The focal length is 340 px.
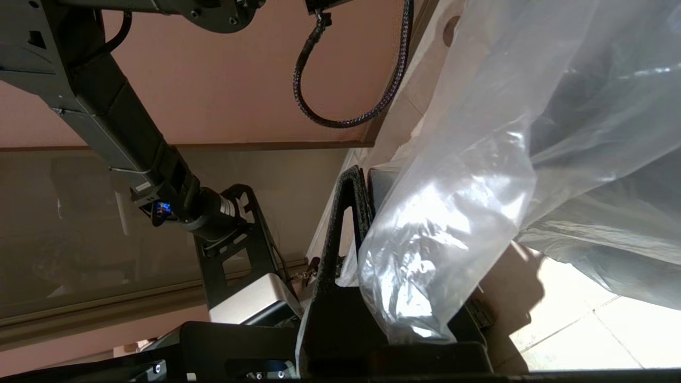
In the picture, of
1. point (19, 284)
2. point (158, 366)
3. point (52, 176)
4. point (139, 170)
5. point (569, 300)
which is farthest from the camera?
point (19, 284)

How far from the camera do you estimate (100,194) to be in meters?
0.814

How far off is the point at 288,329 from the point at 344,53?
567mm

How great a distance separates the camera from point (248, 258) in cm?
63.8

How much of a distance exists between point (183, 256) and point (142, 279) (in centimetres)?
15.2

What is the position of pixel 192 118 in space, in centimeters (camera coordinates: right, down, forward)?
(-30.8, -15.1, 71.0)

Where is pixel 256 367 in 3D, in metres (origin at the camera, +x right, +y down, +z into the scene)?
(-0.105, 0.217, 0.422)

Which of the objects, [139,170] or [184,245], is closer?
[139,170]

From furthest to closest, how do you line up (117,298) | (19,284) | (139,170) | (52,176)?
1. (117,298)
2. (19,284)
3. (52,176)
4. (139,170)

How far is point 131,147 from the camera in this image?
1.336 ft

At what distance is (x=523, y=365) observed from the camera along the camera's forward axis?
65.0 centimetres

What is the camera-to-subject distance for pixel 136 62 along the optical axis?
0.593 metres

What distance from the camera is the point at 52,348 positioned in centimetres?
104.0

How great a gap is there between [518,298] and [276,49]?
65.9cm

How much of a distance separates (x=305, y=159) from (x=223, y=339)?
67.9cm

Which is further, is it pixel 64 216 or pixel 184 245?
pixel 184 245

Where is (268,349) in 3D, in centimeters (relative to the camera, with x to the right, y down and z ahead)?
(-9.3, 20.2, 43.9)

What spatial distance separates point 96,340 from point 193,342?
1060 mm

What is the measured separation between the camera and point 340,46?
733mm

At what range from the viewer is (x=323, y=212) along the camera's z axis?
48.98 inches

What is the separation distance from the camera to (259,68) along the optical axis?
2.293ft

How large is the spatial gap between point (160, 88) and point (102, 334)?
90.7 cm
